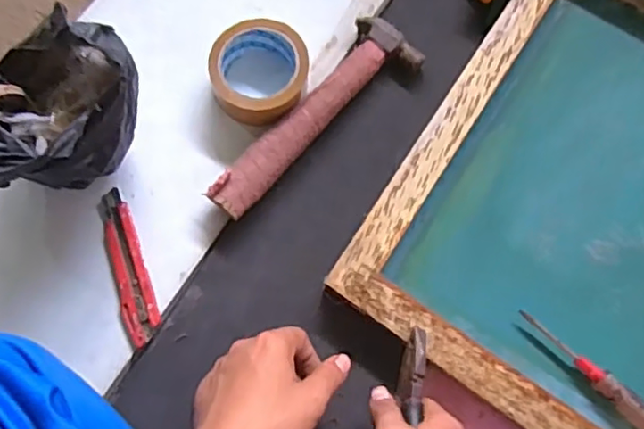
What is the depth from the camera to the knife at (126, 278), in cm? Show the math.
Edges: (106, 193), (148, 342)
Actual size across the view ≈ 15.0 cm
Size in pixels = √((148 - 106)² + (342 - 193)²) = 155 px
Focal length ≈ 600 px
Distance from the camera = focal length · actual size / size in pixels = 600 · 15.0 / 155 = 58.1 cm
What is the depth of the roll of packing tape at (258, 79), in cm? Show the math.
Edges: (257, 18), (257, 127)
Actual size across the view ≈ 11.3 cm
Size in pixels = 127 - 18 = 109 px
Distance from the camera = focal length · actual size / size in pixels = 600 · 11.3 / 109 = 62.2 cm
